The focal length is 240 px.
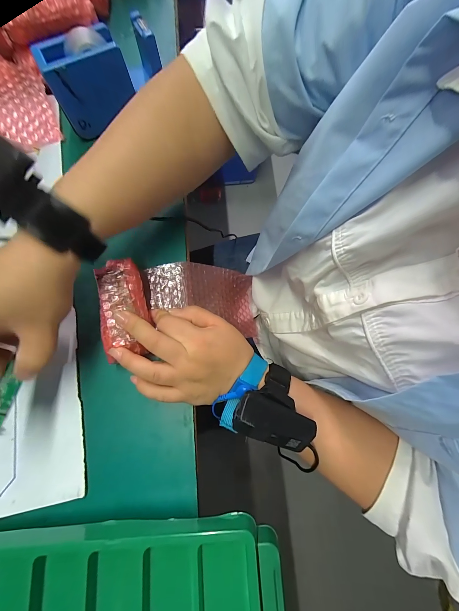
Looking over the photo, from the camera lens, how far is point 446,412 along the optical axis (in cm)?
14.3

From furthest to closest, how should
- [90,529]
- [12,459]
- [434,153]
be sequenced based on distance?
[12,459] > [90,529] > [434,153]

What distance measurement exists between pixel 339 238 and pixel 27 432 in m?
0.34

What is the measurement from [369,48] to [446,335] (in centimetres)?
18.8

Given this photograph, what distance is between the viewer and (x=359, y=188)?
17.5cm

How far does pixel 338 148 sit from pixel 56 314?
0.815 feet

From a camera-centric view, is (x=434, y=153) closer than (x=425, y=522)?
Yes

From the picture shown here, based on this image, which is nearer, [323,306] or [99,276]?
[323,306]

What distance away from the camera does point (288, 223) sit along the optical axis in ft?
0.81

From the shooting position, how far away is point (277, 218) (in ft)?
0.90

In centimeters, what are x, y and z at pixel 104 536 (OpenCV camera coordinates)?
(-9.9, 18.2, 19.2)

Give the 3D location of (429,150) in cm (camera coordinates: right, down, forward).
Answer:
(11.6, -9.0, 14.2)

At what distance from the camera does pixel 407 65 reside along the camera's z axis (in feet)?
0.44

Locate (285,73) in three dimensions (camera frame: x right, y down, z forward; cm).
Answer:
(4.2, -17.5, 18.5)

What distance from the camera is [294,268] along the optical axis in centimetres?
26.4

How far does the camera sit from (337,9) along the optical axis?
0.494ft

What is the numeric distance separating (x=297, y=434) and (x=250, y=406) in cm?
4.7

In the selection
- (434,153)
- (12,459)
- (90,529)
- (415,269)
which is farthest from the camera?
(12,459)

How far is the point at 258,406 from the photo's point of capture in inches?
8.45

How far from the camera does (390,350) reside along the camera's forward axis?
0.552 feet

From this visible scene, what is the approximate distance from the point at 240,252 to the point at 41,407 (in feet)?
1.26

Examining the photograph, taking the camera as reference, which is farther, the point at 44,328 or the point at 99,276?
the point at 99,276

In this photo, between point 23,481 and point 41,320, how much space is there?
0.535ft
